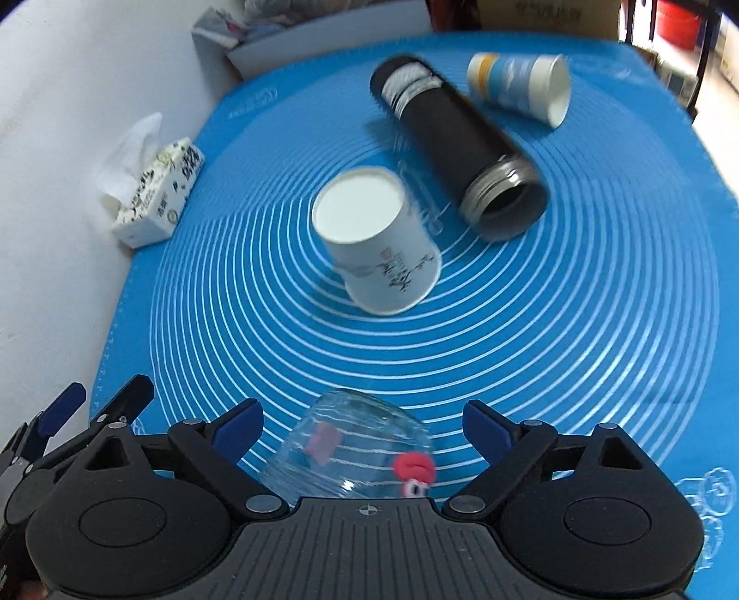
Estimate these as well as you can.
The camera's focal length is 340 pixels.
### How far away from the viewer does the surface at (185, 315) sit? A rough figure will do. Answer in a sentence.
I'd estimate 295 millimetres.

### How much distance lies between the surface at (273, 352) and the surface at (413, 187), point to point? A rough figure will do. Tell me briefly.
Roughly 170 millimetres in a straight line.

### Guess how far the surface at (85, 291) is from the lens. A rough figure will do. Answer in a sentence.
It's about 316 millimetres away.

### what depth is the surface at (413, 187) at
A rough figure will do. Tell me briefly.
Close to 264 millimetres.

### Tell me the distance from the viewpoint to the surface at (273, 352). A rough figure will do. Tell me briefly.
249 millimetres, roughly.

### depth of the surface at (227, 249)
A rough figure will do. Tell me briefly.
Depth: 308 millimetres.

